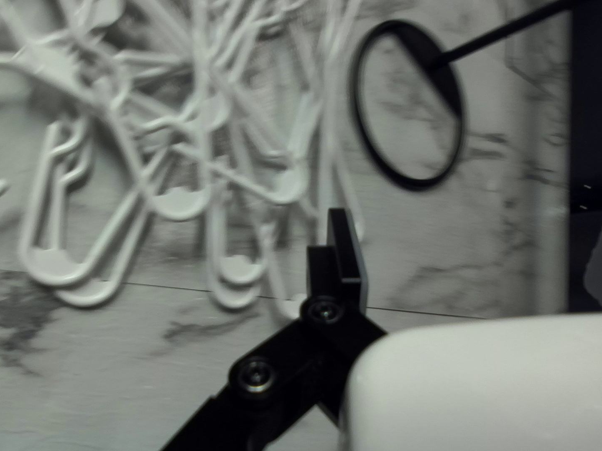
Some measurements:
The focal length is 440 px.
[INFO] distant one of the point at column 141, row 156, the point at column 419, row 139: point at column 419, row 139
[INFO] shallower of the point at column 324, row 204 and the point at column 471, row 33: point at column 324, row 204
[INFO] the point at column 290, row 151 camera range (inches): 11.7
[INFO] the point at column 277, row 225 depth from viewpoint (inches): 11.4
[INFO] the point at column 432, row 122 observed depth (inches): 15.7
